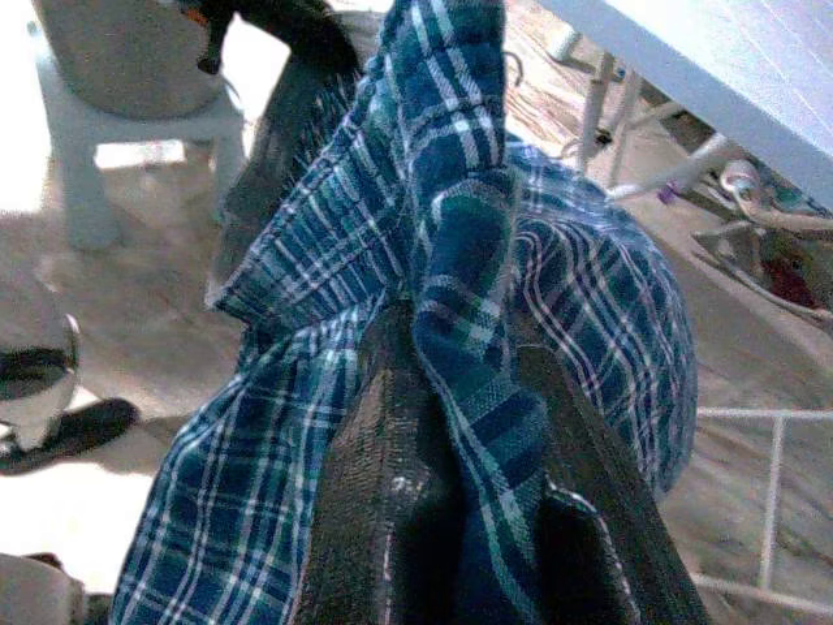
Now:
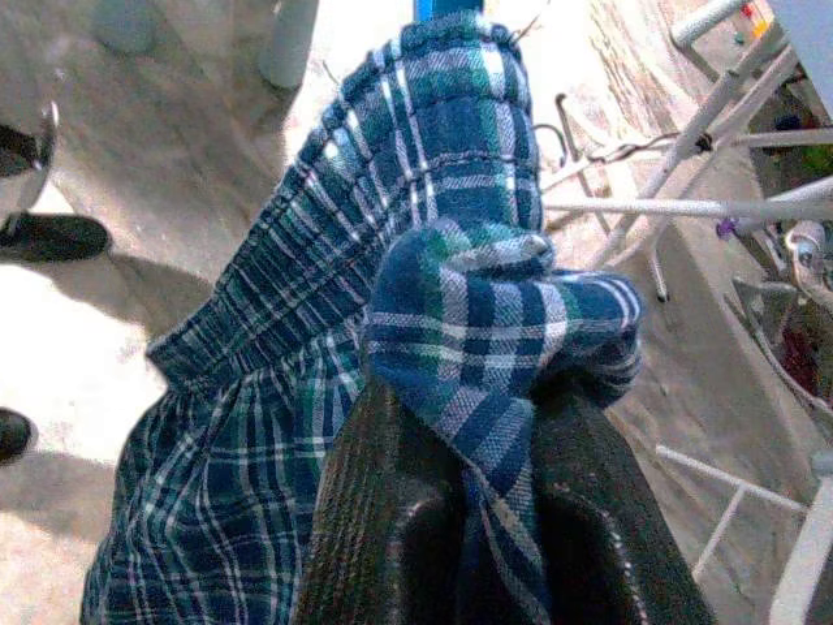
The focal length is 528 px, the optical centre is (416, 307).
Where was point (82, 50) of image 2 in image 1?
[64, 261]
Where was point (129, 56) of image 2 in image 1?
[102, 251]
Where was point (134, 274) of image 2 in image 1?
[165, 432]
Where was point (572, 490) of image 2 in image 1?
on the gripper
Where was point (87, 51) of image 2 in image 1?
[68, 260]
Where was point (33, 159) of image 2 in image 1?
[65, 366]
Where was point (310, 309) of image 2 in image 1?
moved
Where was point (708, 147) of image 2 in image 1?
[609, 139]
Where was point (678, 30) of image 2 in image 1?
[554, 49]
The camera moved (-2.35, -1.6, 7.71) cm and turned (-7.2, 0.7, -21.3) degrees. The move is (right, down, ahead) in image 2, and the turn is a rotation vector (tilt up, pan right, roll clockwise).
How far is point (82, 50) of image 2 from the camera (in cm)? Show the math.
Same point in image 1: (64, 261)
Lens distortion: small
With the camera's turn undone = (64, 261) rotated by (7.2, -0.7, 21.3) degrees = (97, 61)
Disparity in x = 97 - 82 = 15 px
Pixels from centre = 97 - 416 = -319 px
Depth = (focal length · move right - pixels from centre · move ahead) / disparity = (528 · (-2.35) - (-319) · 7.71) / 15 = (-1240.8 - (-2459.49)) / 15 = 1218.69 / 15 = 81.2 cm
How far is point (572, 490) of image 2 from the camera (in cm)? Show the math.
Same point in image 1: it moves with the camera, so can't triangulate
Depth ≈ 5.9 cm
